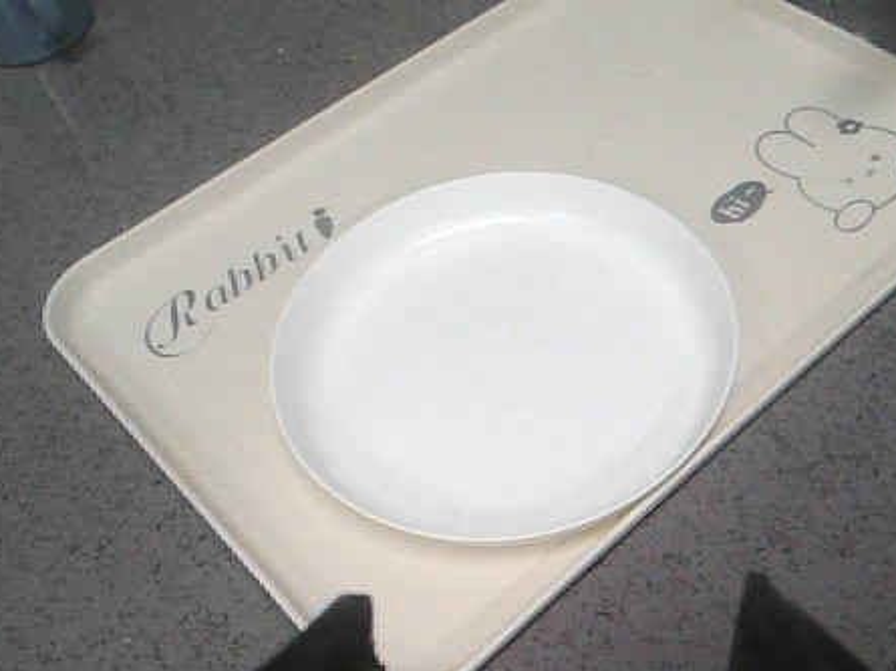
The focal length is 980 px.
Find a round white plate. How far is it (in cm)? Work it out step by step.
Location: (506, 353)
Opposite edges: (272, 357), (735, 357)
Apparent size = 735 − 272 = 463 px
True size ≈ 18.2 cm
Depth = focal length × true size ÷ apparent size = 980 × 18.2 ÷ 463 = 38.5 cm
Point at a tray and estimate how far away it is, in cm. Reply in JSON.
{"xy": [748, 115], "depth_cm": 47.6}
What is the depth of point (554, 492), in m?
0.366
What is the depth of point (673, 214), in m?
0.444
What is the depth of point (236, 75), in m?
0.527
